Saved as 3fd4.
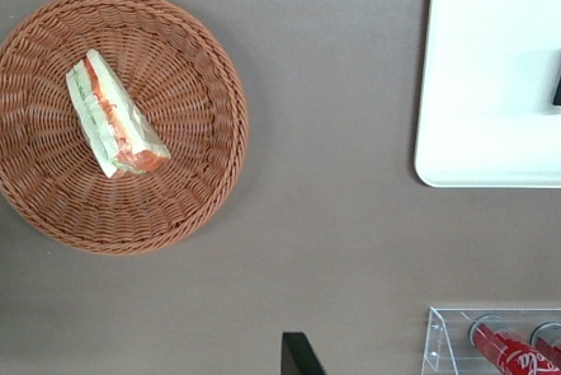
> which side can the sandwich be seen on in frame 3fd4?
left
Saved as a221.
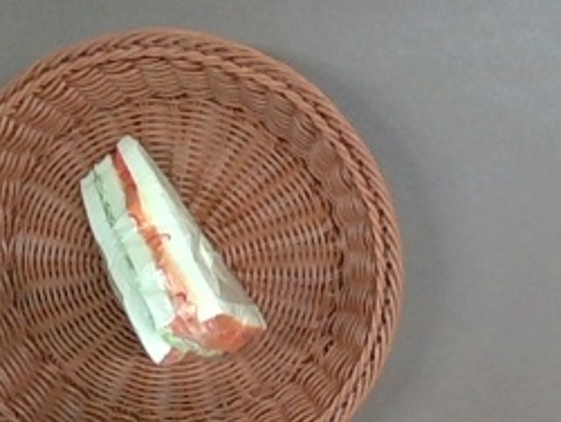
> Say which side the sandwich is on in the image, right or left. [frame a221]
left
